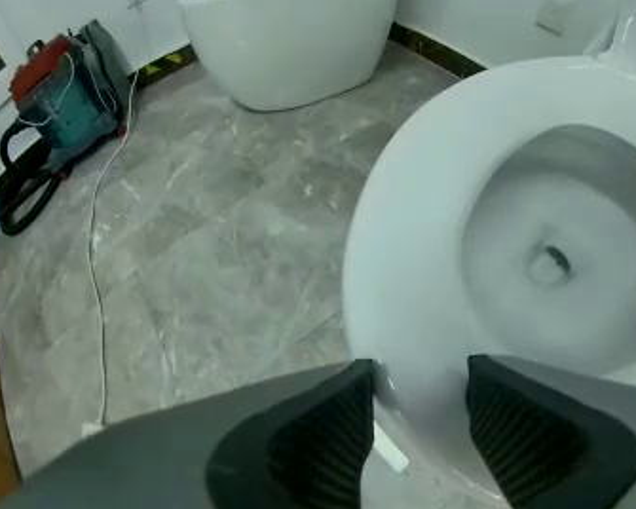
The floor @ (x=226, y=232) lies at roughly 744 mm from the camera.
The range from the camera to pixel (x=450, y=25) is 736 mm.
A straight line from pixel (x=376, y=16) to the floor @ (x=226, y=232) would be 742 mm long.
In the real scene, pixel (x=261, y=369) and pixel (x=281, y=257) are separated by 241 mm, point to point.
